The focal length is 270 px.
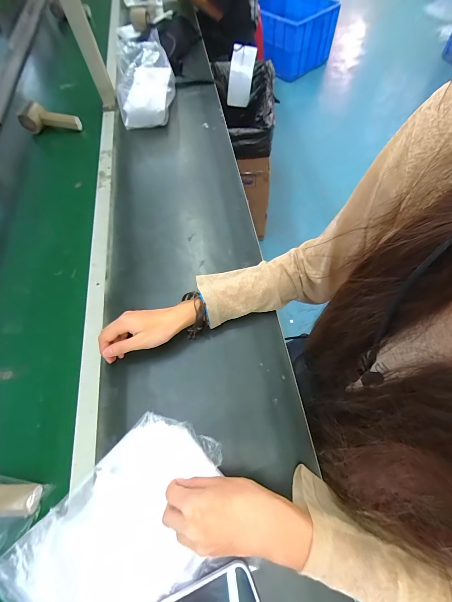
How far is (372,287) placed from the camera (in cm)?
23.1

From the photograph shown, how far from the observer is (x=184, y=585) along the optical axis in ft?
1.02

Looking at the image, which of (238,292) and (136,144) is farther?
(136,144)

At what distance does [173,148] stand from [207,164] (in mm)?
116

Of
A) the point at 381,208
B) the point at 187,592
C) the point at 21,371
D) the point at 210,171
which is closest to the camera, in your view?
the point at 381,208

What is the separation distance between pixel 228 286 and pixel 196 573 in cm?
37.0

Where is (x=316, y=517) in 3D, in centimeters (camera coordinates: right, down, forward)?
(9.1, 21.8, 26.9)

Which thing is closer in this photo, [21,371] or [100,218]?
[21,371]

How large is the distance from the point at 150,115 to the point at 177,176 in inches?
8.17

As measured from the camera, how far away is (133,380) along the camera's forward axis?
16.52 inches

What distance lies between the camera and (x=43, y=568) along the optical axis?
0.30m

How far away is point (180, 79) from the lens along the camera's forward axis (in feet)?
2.69

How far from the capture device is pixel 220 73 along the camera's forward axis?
1.15 m

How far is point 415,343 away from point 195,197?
532 millimetres

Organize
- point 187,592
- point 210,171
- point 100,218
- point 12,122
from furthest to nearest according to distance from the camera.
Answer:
point 12,122, point 210,171, point 100,218, point 187,592

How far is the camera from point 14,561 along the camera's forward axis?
291mm

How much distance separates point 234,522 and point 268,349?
23.5 cm

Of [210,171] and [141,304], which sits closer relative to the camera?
[141,304]

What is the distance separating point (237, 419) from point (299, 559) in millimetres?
174

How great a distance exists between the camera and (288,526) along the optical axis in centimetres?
26.2

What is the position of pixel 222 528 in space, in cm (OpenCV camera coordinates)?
(-0.4, 22.2, 26.2)

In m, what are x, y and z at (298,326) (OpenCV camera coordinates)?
(0.318, 0.113, 1.178)

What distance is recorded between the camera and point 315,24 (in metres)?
1.94
